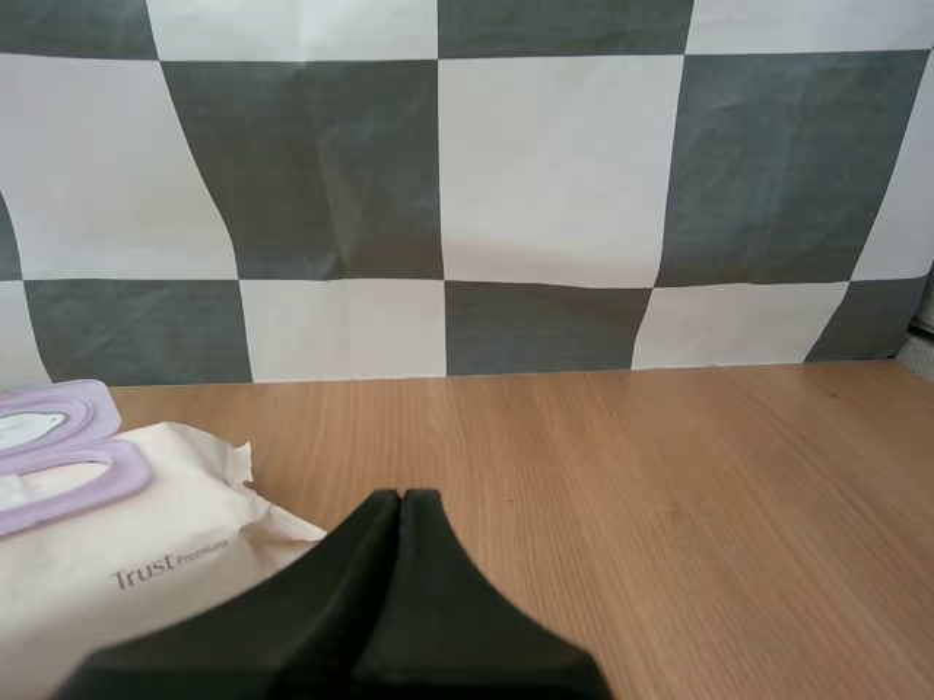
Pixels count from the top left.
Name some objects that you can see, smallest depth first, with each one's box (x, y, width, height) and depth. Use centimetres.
- white wet wipes pack: [0, 423, 324, 277]; 21.9 cm
- checkered cloth: [0, 0, 934, 385]; 37.5 cm

